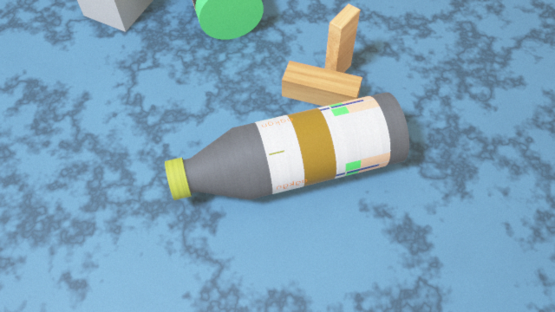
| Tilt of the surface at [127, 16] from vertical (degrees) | 0 |
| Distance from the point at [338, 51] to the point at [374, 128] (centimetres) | 9 |
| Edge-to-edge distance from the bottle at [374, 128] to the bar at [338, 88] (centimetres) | 1 |
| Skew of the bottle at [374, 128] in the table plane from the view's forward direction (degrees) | 76 |
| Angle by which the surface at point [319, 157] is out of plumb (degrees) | 42 |
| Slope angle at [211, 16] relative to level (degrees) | 90 |
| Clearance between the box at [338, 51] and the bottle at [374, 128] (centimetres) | 5 |
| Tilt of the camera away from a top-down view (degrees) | 31 |
